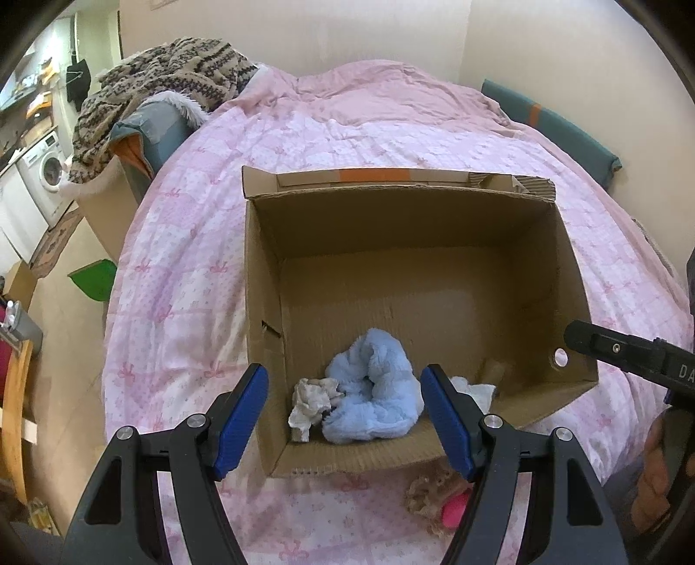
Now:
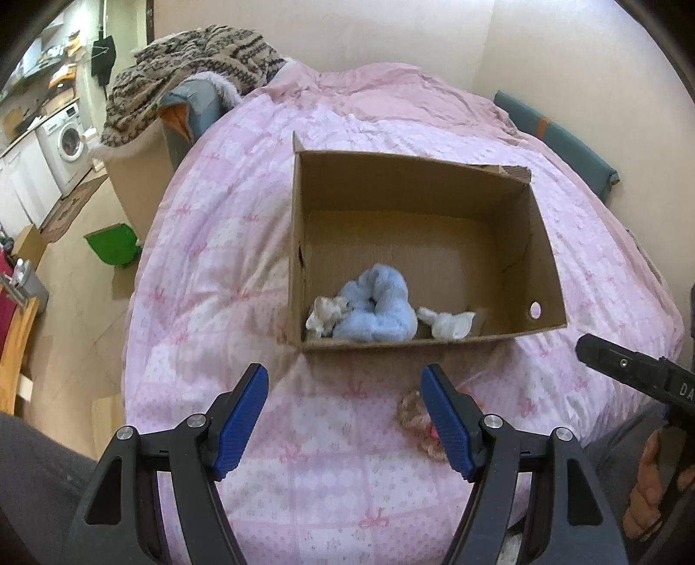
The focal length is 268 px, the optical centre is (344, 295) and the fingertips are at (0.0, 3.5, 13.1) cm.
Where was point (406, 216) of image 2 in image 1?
[404, 253]
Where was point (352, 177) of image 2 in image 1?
[329, 219]
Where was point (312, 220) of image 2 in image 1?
[286, 272]
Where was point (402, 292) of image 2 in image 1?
[405, 373]
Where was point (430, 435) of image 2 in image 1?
[441, 520]
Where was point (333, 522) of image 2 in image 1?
out of view
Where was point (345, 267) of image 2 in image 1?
[332, 331]
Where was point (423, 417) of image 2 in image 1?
[433, 508]
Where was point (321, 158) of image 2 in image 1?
[282, 202]
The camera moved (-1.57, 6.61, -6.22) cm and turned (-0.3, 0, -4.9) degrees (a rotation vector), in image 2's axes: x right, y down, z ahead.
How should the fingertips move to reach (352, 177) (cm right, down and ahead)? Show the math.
Match in image 1: (329, 219)
Lens distortion: too large to triangulate
Estimated depth ≈ 27.6 cm
Right of the camera ≈ 0.9 cm
Down from the camera ≈ -13.0 cm
Offset = (right, down, depth) − fingertips = (0.9, -13.0, 27.6) − (0.0, 3.5, 13.1) = (0.9, -16.5, 14.5) cm
Is that point where the fingertips would close? no
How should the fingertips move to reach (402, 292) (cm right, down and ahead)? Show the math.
Match in image 1: (405, 373)
Lens distortion: small
With the camera's turn undone = (405, 373) rotated by (0.3, 0, 4.9) degrees = (398, 376)
Shift in y = 376 − 292 = 84 px
Pixels from centre = 376 − 295 = 81 px
Depth = (focal length × move down − pixels from centre × move ahead) / shift = (268 × 6.61 − 81 × (-6.22)) / 84 = (1771.48 − (-503.82)) / 84 = 2275.3 / 84 = 27.1 cm
Right of the camera ≈ 6.0 cm
Down from the camera ≈ -0.3 cm
Offset = (right, down, depth) − fingertips = (6.0, -0.3, 27.1) − (0.0, 3.5, 13.1) = (6.0, -3.8, 14.0) cm
Is that point where the fingertips would close? no
